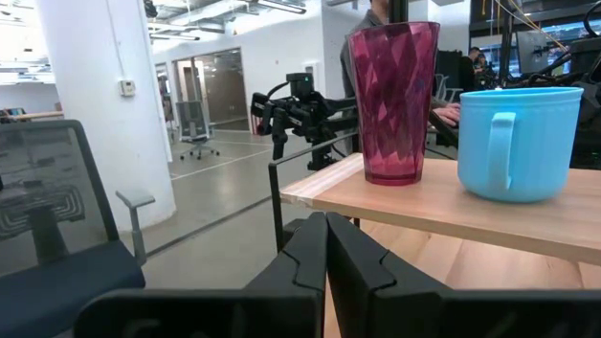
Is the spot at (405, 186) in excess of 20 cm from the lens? yes
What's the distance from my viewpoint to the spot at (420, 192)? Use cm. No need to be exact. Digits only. 30
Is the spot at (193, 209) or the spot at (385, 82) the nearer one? spot at (385, 82)
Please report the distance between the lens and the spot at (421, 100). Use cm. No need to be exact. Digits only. 30
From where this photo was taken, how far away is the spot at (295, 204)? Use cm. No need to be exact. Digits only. 32
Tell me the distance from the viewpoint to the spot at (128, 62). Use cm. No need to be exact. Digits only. 212
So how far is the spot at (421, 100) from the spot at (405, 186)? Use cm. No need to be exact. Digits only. 9
